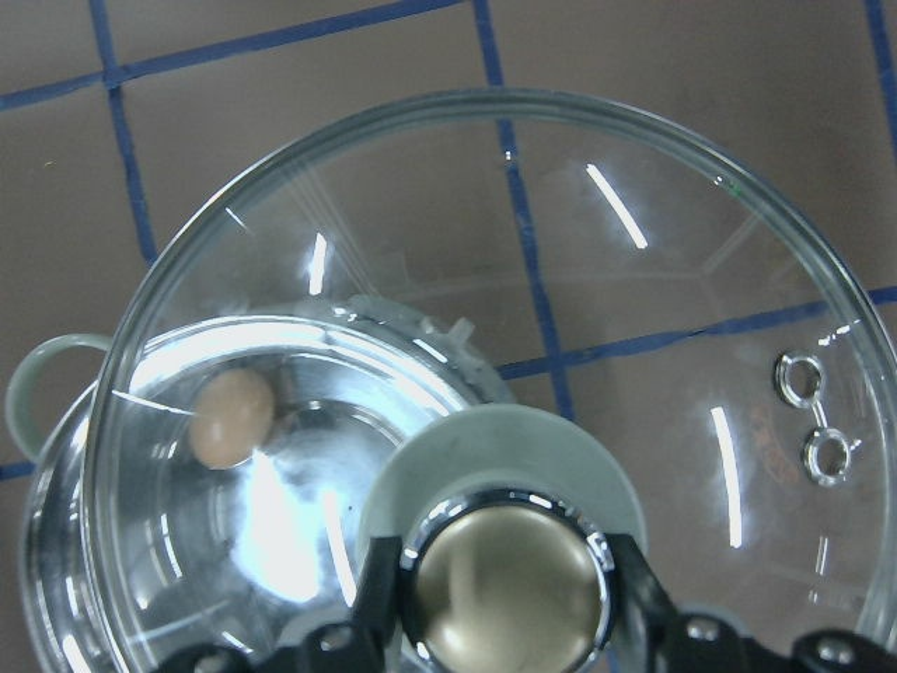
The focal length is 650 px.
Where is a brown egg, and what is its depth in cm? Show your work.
Pixel: (231, 419)
Endpoints: (193, 454), (266, 382)
Span in pixels = sqrt((266 - 193)**2 + (454 - 382)**2) = 103 px
Actual span ~ 3.9 cm
Distance = focal length * actual span / span in pixels = 650 * 3.9 / 103 = 24.6 cm
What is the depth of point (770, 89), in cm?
40.3
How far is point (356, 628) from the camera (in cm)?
11.3
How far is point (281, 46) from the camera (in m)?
0.41
